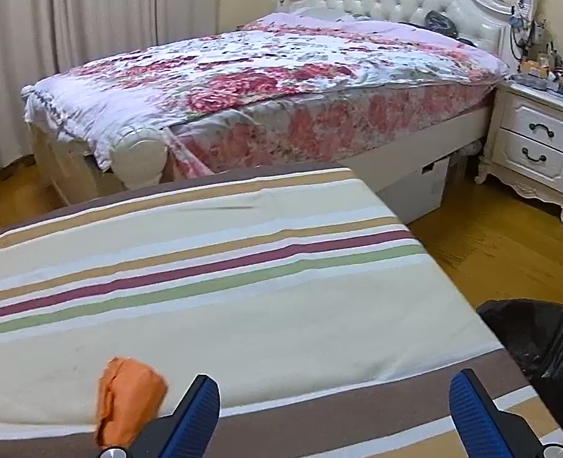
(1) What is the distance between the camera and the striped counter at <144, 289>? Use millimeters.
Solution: 248 mm, roughly.
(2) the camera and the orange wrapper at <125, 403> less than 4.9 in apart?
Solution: no
